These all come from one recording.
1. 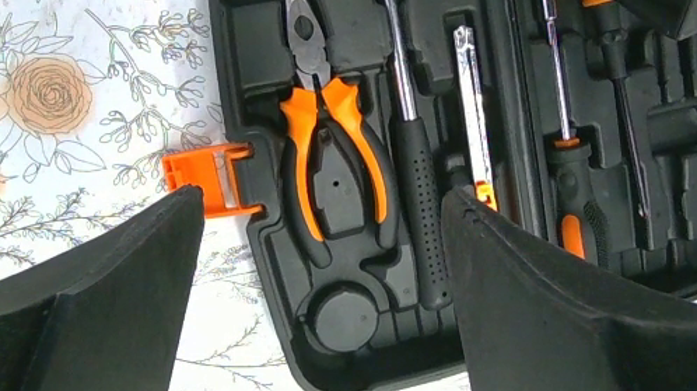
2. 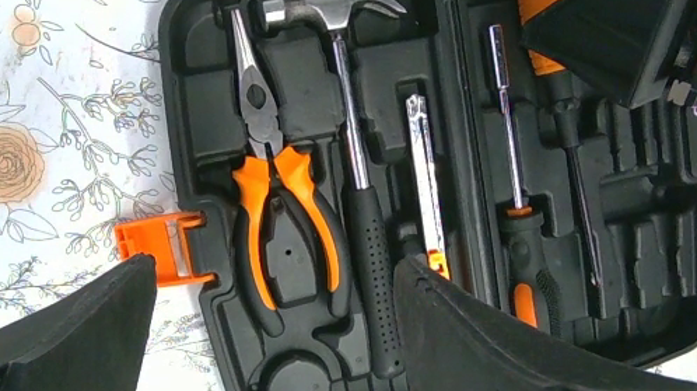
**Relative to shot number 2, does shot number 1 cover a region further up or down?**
down

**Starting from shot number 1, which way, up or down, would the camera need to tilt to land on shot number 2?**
up

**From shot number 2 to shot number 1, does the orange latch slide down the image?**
no

